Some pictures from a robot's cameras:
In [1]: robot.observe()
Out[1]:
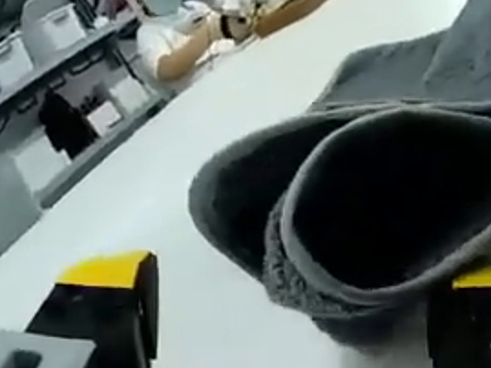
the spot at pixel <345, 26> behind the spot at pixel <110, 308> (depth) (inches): 24.3
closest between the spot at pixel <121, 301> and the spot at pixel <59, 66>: spot at pixel <121, 301>
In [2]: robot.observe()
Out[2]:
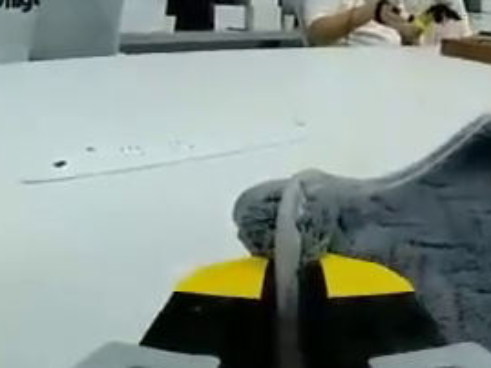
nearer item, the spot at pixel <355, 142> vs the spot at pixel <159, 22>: spot at pixel <355, 142>
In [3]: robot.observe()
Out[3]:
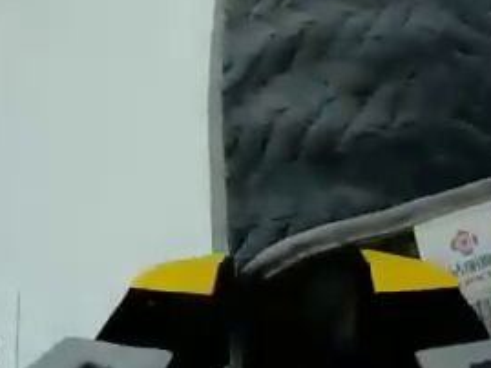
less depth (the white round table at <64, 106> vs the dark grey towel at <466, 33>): dark grey towel
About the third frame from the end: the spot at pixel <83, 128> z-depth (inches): 97.9
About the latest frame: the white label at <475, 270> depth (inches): 4.3
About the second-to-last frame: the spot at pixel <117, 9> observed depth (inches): 57.9
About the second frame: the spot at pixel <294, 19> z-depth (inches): 101.0
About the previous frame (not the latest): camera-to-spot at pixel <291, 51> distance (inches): 38.4
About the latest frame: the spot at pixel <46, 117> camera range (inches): 9.9
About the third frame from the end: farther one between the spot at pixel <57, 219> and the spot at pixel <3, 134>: spot at pixel <3, 134>
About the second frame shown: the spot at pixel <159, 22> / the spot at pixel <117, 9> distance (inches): 26.5
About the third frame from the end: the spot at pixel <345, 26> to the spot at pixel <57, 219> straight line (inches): 30.4
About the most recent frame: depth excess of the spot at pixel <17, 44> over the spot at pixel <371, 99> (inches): 7.3
